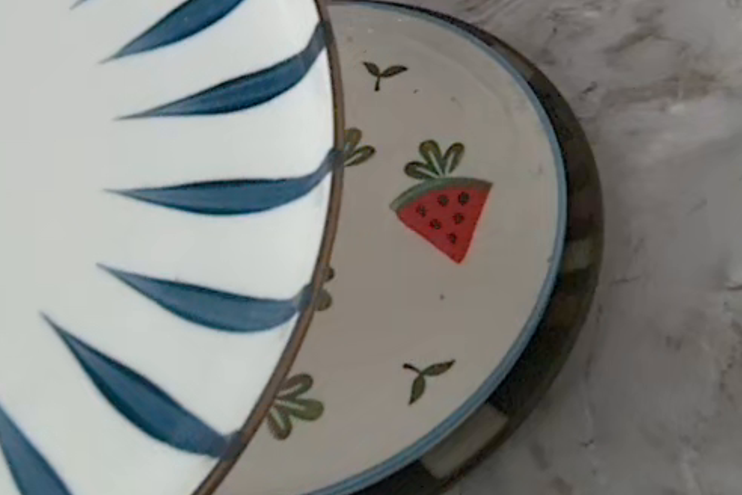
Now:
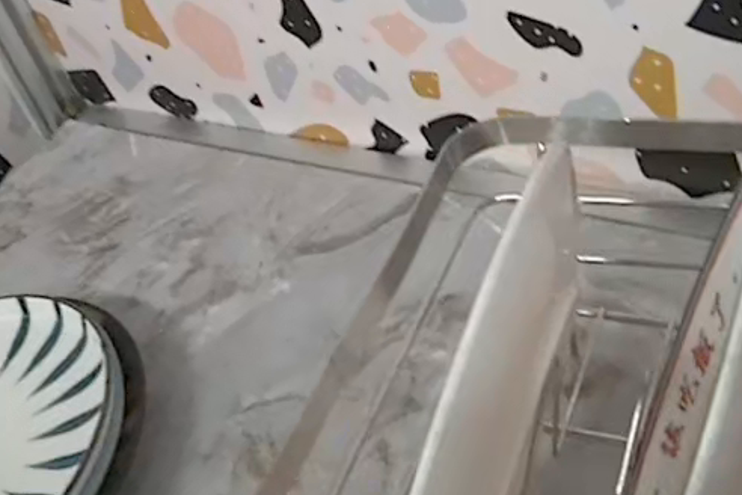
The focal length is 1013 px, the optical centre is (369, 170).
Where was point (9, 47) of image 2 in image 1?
out of view
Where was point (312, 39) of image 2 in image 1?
out of view
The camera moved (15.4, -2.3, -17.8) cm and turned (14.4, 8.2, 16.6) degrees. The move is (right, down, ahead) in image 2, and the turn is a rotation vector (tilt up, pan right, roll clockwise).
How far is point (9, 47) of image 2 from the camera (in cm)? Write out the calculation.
Same point in image 1: out of view, so can't triangulate
Depth by eye: about 80.7 cm
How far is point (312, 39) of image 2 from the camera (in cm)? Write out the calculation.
Same point in image 1: out of view, so can't triangulate
Depth by eye: about 64.6 cm
